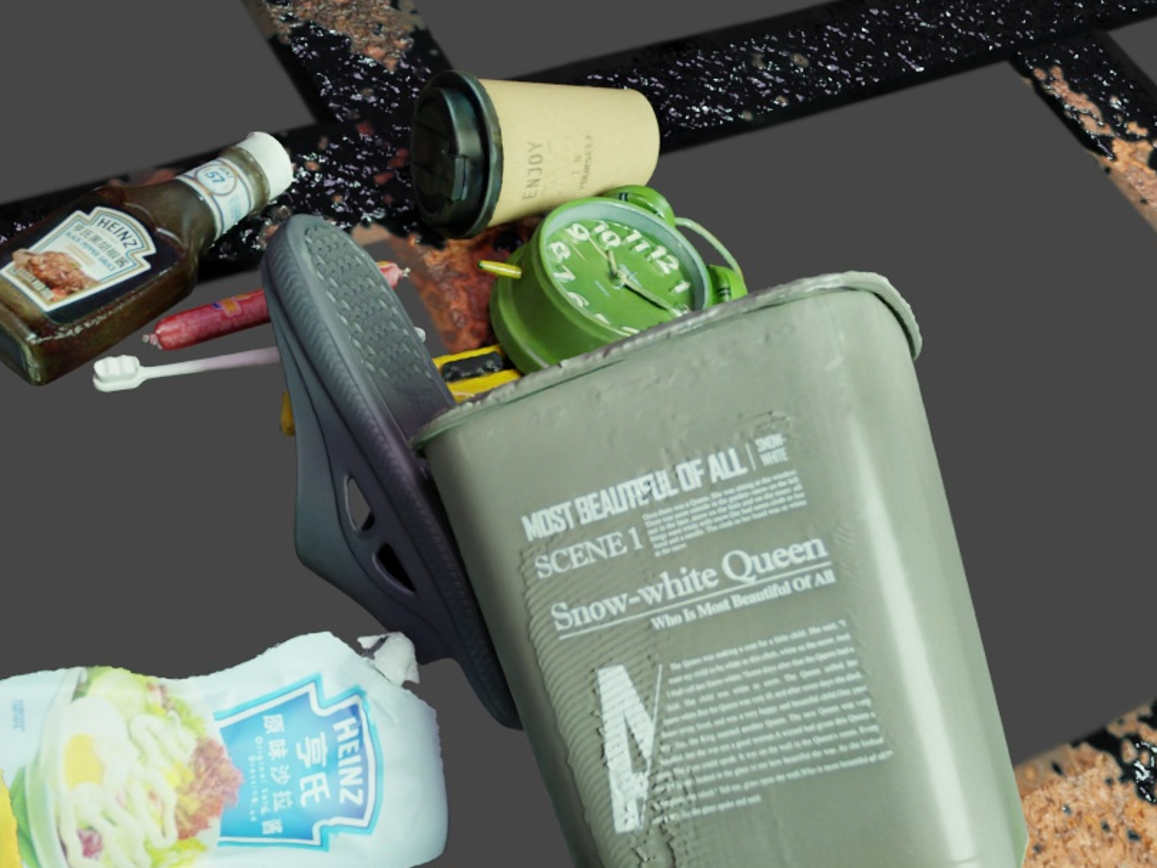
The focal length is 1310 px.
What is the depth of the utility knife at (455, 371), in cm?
69.9
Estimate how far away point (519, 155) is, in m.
0.71
